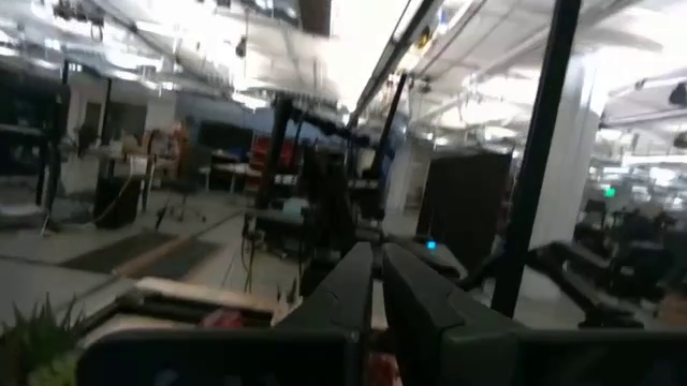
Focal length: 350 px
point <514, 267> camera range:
0.65 m.
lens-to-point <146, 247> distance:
3.47 m.
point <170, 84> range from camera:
4.68 m.
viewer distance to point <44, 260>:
2.80 m.
